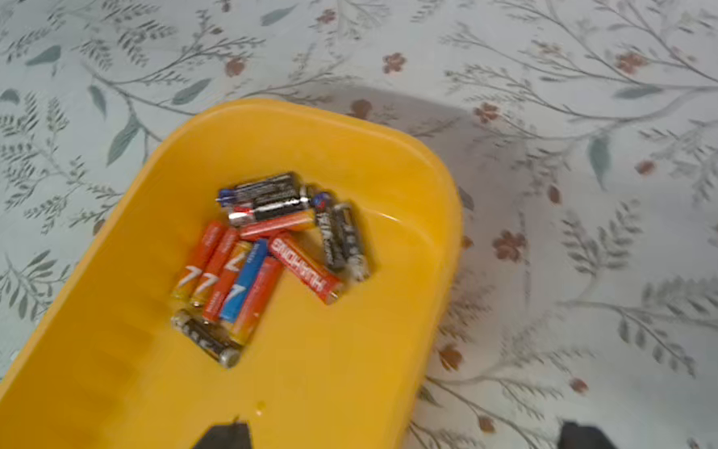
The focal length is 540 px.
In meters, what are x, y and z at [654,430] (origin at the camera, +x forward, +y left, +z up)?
(0.235, -0.128, -0.081)

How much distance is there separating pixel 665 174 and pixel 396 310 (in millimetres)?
158

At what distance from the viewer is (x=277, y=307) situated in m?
0.301

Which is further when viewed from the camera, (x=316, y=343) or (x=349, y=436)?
(x=316, y=343)

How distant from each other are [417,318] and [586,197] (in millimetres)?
109

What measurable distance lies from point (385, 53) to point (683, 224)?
0.207 meters

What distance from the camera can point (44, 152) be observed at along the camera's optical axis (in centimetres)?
40.3

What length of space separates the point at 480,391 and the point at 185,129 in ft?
0.625

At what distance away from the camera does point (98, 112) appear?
407 millimetres

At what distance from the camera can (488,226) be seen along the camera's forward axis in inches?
11.46

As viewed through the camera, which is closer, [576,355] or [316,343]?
[576,355]

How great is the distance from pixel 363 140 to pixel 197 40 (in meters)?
0.218

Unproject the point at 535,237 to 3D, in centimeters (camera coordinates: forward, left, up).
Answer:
(28.2, -9.4, -0.5)

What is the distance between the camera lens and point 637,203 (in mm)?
275

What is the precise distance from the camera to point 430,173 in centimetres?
24.5

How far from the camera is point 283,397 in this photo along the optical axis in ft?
0.924

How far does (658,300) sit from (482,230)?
9.1 cm

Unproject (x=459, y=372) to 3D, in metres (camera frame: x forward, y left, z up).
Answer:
(0.266, -0.049, -0.064)

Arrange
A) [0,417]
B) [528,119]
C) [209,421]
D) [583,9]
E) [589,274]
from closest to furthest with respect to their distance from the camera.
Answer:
[0,417], [589,274], [209,421], [528,119], [583,9]

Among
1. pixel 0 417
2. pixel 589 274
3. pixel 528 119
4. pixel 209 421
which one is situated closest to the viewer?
pixel 0 417

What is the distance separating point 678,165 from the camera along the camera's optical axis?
0.907 feet

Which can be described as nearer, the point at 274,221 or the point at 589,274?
the point at 589,274

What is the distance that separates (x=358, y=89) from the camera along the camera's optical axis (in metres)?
0.356
